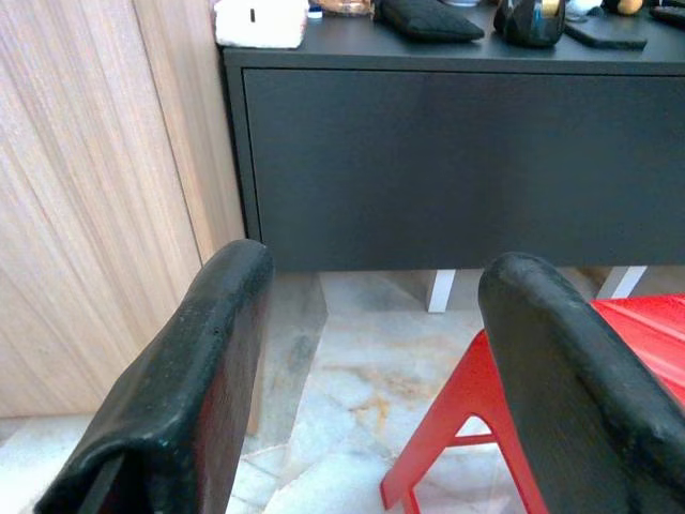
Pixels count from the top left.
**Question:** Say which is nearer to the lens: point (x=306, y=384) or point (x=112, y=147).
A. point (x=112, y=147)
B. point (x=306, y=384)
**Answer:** A. point (x=112, y=147)

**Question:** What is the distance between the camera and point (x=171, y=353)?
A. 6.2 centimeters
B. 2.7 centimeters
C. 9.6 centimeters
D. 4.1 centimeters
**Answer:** A. 6.2 centimeters

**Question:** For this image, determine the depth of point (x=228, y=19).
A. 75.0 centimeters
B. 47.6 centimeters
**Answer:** B. 47.6 centimeters

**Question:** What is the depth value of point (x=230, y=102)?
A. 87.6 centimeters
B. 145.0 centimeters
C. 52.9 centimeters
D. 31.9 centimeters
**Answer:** C. 52.9 centimeters

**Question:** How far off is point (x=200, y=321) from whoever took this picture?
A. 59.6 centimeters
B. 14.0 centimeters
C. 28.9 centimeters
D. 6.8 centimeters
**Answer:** D. 6.8 centimeters

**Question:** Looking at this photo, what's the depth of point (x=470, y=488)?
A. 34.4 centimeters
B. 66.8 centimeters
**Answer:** B. 66.8 centimeters

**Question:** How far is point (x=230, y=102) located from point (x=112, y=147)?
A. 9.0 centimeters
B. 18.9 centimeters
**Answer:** B. 18.9 centimeters

